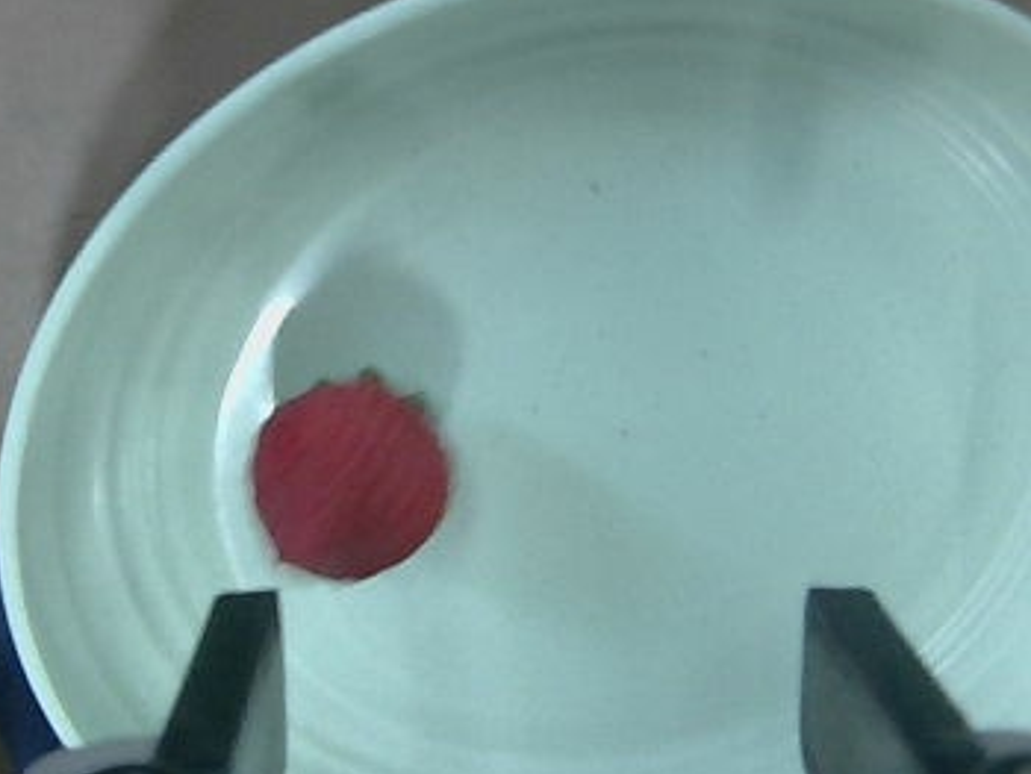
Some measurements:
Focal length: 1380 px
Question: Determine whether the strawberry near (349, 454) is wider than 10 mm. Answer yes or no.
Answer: Yes

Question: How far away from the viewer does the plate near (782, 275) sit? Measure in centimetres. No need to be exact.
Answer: Around 22 cm.

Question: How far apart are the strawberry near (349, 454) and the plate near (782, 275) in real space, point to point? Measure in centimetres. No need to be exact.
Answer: Looks like 7 cm.

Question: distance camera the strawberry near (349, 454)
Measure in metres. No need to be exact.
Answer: Estimated at 0.22 m.

